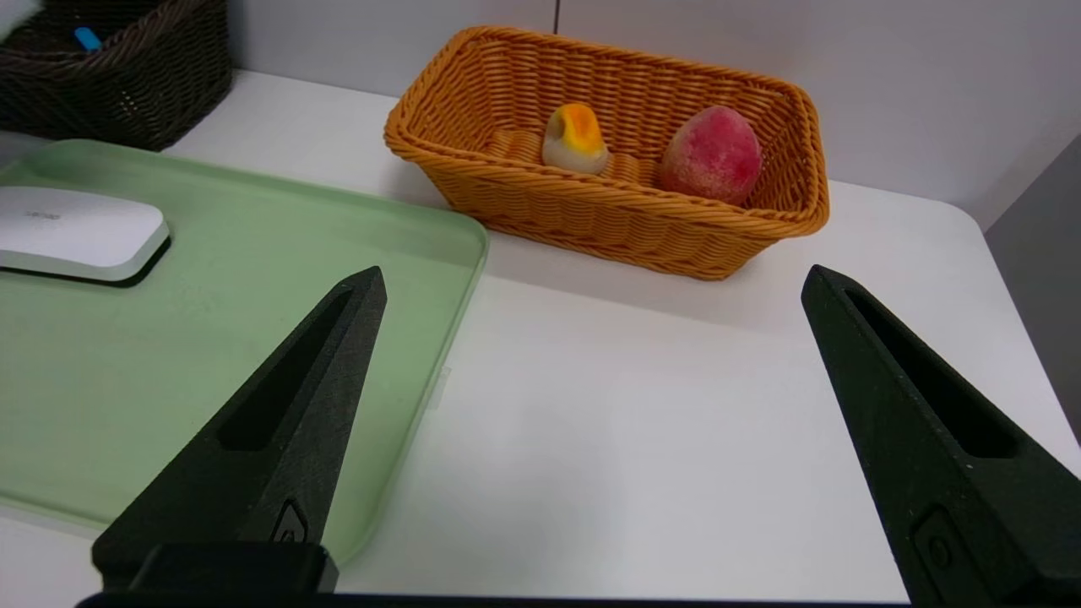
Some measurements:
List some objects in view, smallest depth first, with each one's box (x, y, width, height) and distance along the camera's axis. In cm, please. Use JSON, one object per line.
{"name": "green tray", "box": [0, 140, 487, 422], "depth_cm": 31.7}
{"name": "white rectangular device", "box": [0, 186, 169, 97], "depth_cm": 34.9}
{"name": "red peach", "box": [660, 106, 102, 99], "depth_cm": 39.6}
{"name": "dark brown wicker basket", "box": [0, 0, 232, 150], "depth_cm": 40.6}
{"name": "yellow and white fruit", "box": [542, 103, 67, 72], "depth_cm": 42.9}
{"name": "brown wicker basket", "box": [385, 27, 443, 253], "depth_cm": 47.1}
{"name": "blue plastic object", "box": [74, 27, 28, 25], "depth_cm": 52.1}

